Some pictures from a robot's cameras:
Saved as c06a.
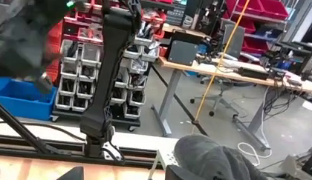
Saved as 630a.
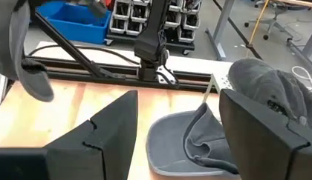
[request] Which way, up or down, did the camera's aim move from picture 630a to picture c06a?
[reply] up
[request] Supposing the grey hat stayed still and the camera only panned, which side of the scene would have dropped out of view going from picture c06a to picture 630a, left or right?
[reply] right
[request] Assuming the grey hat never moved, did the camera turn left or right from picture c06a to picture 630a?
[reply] left
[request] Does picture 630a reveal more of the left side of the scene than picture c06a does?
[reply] yes
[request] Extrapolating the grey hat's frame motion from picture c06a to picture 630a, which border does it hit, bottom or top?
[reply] top
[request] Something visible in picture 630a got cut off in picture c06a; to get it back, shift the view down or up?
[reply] down
